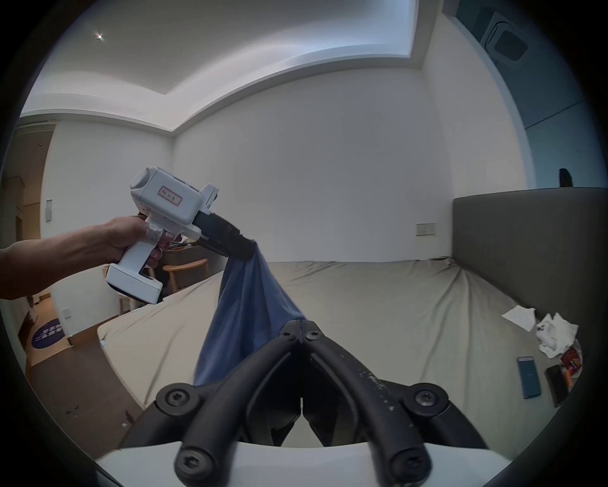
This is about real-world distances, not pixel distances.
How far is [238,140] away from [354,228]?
1.478 meters

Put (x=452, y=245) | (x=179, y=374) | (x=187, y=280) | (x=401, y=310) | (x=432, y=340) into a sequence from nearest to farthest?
(x=179, y=374)
(x=432, y=340)
(x=401, y=310)
(x=452, y=245)
(x=187, y=280)

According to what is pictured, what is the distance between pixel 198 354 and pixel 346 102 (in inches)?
77.05

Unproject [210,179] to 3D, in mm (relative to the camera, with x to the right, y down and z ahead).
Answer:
(-1074, -740, 1801)

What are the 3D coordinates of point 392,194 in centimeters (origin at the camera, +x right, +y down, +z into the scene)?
(70.9, -39.6, 129.8)

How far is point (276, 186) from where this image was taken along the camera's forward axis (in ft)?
5.176

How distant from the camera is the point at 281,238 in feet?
5.395

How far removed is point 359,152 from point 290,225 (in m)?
0.873

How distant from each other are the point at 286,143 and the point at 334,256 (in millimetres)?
1112

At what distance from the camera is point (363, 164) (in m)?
1.328

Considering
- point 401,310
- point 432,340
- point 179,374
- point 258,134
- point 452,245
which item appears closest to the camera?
point 179,374

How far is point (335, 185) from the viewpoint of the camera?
4.675 feet

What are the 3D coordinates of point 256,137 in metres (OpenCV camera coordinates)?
(-0.473, -1.065, 1.555)

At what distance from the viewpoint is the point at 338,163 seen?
1.384m

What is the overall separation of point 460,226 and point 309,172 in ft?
4.292

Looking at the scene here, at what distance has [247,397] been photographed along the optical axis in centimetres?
4.5

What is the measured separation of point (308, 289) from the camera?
1.004 m

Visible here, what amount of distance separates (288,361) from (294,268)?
1368mm

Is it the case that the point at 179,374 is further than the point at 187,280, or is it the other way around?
the point at 187,280

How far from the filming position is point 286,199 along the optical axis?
1.571 metres

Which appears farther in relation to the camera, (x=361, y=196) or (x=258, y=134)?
(x=258, y=134)

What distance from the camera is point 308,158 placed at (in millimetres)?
1451

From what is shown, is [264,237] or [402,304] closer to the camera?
[402,304]
